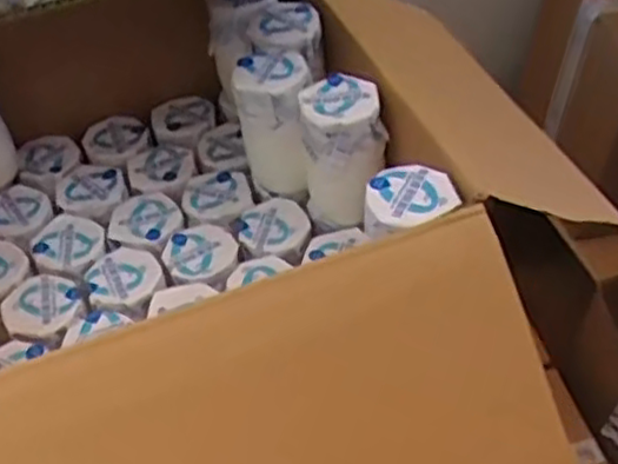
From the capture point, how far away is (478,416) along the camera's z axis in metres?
0.428

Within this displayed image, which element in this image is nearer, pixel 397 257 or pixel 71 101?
pixel 397 257

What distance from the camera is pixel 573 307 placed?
1299mm

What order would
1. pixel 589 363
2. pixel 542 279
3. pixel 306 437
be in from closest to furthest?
pixel 306 437 → pixel 542 279 → pixel 589 363

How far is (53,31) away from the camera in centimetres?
63.4

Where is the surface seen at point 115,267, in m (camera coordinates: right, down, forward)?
(-0.137, 0.026, 0.576)

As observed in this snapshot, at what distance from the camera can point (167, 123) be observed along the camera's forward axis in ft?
2.250

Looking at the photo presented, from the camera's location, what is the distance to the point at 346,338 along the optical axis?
422mm

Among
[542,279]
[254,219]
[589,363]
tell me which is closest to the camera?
[254,219]

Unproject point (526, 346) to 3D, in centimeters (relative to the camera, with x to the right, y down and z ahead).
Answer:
(12.1, 6.4, 43.4)

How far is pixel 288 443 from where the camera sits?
0.410 m

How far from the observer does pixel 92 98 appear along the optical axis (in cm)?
68.2

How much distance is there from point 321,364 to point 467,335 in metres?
0.082

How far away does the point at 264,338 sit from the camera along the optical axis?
40.8cm

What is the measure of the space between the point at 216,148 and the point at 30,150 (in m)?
0.153

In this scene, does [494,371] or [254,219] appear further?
[254,219]

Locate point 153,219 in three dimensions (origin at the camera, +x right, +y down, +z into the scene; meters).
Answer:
(-0.115, -0.008, 0.606)

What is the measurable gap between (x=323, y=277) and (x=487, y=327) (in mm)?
95

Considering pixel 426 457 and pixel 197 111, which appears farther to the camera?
pixel 197 111

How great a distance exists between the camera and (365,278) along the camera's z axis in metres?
0.427

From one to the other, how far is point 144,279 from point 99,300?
3.4cm

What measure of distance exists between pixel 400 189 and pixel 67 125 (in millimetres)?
339

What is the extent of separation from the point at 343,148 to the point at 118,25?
0.232m
